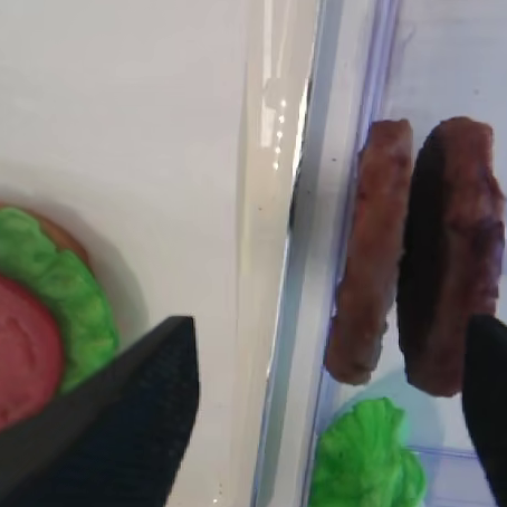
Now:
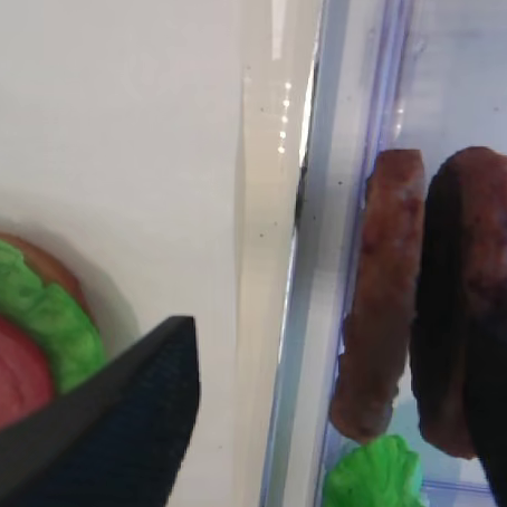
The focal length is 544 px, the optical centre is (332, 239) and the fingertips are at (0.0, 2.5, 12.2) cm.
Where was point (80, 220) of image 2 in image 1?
[90, 193]
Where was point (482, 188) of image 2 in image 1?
[463, 148]
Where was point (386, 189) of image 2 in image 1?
[379, 146]
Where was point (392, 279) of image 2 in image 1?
[383, 222]
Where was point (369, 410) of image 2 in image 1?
[361, 343]
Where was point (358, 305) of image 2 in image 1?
[352, 248]
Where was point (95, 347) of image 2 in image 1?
[104, 312]
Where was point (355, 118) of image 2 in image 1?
[349, 99]
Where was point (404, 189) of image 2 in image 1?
[395, 146]
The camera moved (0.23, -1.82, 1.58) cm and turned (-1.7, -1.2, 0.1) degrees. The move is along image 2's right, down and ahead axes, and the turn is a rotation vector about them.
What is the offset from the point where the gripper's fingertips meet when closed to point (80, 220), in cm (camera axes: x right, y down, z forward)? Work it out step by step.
In image 1: (90, 193)
Lens distortion: small
Corrected for the turn = (90, 193) rotated by (1.7, 1.2, -0.1) degrees = (103, 178)
Parallax in y = 178 - 220 = -42 px
Pixels from centre = 178 - 239 = -61 px
Depth = (focal length · move down - pixels from centre · move ahead) / parallax = (544 · (-1.82) - (-61) · 1.58) / (-42) = (-990.08 - (-96.38)) / (-42) = -893.7 / (-42) = 21.3 cm
Right of the camera = (x - centre x) · depth / focal length = (80 - 332) · 21.3 / 544 = -9.9 cm
Down from the camera = (y - centre y) · depth / focal length = (220 - 239) · 21.3 / 544 = -0.7 cm
From the fingertips = (right, down, depth) - fingertips = (-9.9, -0.7, 21.3) - (0.0, 2.5, 12.2) = (-9.9, -3.2, 9.1) cm
Between the fingers? no
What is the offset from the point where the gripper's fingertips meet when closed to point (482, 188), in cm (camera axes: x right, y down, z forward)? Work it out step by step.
In image 1: (463, 148)
Lens distortion: small
Corrected for the turn = (463, 148) rotated by (1.7, 1.2, -0.1) degrees = (476, 131)
Parallax in y = 131 - 188 = -57 px
Pixels from centre = 131 - 239 = -108 px
Depth = (focal length · move down - pixels from centre · move ahead) / parallax = (544 · (-1.82) - (-108) · 1.58) / (-57) = (-990.08 - (-170.64)) / (-57) = -819.44 / (-57) = 14.4 cm
Right of the camera = (x - centre x) · depth / focal length = (482 - 332) · 14.4 / 544 = 4.0 cm
Down from the camera = (y - centre y) · depth / focal length = (188 - 239) · 14.4 / 544 = -1.3 cm
From the fingertips = (right, down, depth) - fingertips = (4.0, -1.3, 14.4) - (0.0, 2.5, 12.2) = (4.0, -3.8, 2.2) cm
Between the fingers? no
